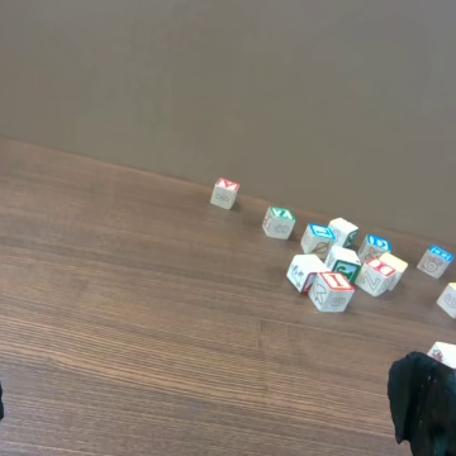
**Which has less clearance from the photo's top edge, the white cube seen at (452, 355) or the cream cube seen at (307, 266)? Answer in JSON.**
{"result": "the cream cube"}

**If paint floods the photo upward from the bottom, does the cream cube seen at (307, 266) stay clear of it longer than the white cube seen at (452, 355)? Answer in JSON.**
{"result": "yes"}

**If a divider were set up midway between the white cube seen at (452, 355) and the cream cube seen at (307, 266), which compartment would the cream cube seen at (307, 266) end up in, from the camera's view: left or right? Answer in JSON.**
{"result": "left"}

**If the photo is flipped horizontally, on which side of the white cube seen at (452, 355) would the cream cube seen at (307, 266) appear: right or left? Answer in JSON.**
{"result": "right"}

